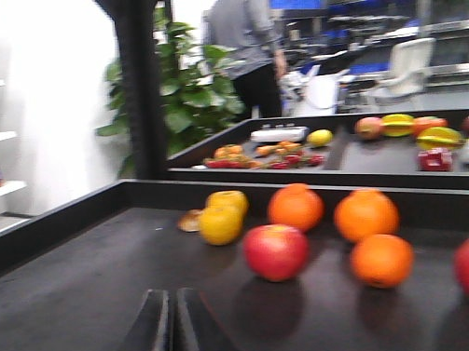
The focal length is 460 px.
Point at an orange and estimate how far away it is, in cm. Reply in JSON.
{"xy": [382, 256], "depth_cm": 64.6}
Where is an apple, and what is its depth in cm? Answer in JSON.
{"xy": [275, 249], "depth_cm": 69.4}
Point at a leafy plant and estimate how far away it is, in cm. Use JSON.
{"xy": [202, 104], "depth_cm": 242.2}
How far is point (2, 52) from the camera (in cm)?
270.8
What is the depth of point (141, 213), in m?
1.14
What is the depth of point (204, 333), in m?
0.09
